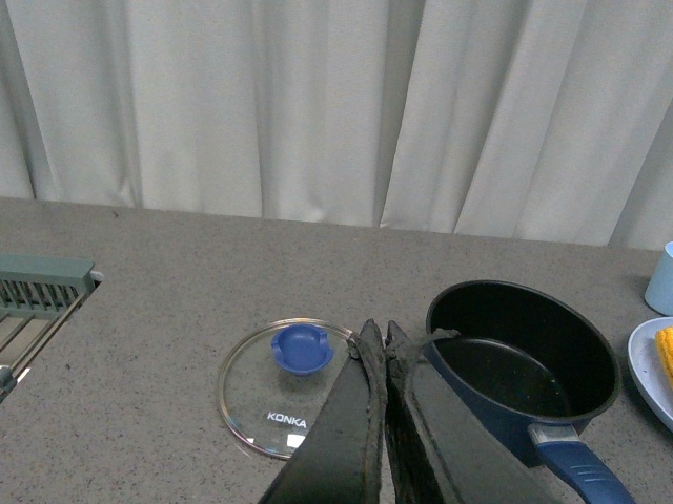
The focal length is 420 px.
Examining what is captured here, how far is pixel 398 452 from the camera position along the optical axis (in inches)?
3.27

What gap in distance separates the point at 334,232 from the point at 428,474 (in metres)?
0.623

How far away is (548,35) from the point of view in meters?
0.522

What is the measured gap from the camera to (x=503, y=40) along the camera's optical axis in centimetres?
55.0

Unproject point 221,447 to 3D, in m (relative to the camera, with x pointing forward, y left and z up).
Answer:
(0.364, 0.100, -0.165)

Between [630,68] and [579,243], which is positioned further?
[579,243]

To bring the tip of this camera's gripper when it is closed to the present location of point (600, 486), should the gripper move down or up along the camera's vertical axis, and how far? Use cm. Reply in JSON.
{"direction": "down", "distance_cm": 12.7}

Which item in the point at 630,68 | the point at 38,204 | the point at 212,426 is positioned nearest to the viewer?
the point at 212,426

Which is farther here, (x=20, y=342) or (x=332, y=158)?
(x=332, y=158)

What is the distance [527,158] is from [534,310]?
276mm

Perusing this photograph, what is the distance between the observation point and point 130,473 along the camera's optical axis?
342 millimetres

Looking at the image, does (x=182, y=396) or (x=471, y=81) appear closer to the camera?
(x=182, y=396)

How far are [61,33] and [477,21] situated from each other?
0.550 meters

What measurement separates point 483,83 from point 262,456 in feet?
1.780

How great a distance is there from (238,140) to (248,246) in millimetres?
161

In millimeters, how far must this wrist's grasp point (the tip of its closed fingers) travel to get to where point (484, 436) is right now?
40

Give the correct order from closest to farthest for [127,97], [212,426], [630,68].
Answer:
[212,426] < [630,68] < [127,97]

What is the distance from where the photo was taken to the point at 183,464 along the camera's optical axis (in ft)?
1.148

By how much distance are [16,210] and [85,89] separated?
243 millimetres

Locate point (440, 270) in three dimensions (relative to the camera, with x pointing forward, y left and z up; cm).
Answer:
(61.6, -15.3, -1.7)

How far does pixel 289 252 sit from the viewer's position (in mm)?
628

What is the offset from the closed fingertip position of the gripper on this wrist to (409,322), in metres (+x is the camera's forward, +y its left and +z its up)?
(0.415, -0.080, -0.061)

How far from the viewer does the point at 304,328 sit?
16.49 inches

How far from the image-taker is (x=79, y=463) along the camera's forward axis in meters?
0.346

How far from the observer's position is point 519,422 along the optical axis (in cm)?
32.3

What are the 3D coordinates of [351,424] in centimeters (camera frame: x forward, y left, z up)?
(6.7, -0.3, -2.7)

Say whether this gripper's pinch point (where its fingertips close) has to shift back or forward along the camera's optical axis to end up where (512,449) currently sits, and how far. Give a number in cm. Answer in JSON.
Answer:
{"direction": "forward", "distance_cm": 24.8}
